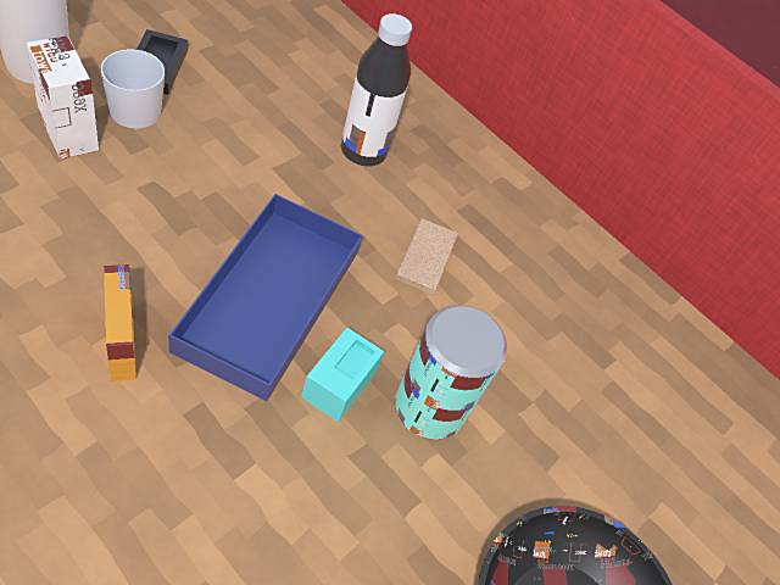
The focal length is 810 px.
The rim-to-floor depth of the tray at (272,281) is 3 centimetres.
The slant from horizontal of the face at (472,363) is 1°.
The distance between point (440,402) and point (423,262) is 20 centimetres.
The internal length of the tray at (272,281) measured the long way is 19 centimetres.
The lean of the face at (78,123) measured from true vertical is 0°.
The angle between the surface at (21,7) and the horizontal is 89°.
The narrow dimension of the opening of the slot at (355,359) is 2 centimetres.
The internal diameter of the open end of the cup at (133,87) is 6 centimetres.
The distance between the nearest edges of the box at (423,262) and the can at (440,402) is 9 centimetres.
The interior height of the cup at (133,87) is 5 centimetres.
